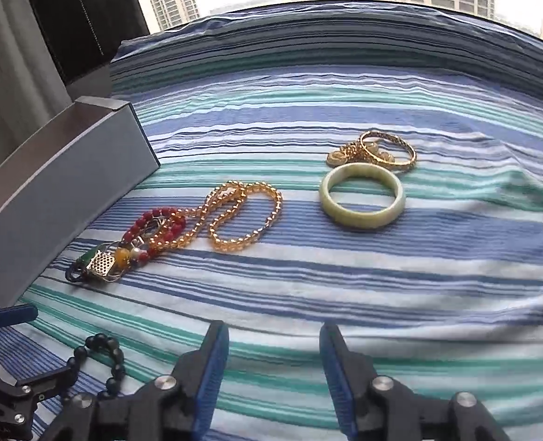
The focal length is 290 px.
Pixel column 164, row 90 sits 62.8 cm from the camera.
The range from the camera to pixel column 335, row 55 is 52.3 cm.
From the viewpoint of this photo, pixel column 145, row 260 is 25.1 cm away.
